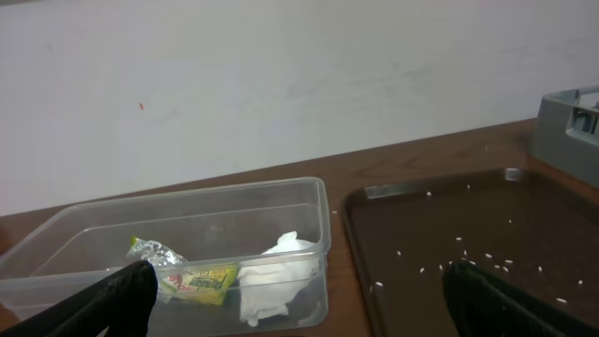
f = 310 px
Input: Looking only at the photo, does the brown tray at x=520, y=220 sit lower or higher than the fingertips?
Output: higher
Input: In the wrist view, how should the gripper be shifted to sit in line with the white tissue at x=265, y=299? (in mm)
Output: left by 31, down by 148
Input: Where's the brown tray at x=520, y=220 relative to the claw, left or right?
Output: right
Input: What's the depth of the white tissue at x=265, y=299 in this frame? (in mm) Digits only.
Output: 267
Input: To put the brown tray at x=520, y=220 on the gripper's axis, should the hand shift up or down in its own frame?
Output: down
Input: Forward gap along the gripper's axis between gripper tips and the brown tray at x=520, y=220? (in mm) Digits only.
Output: 238
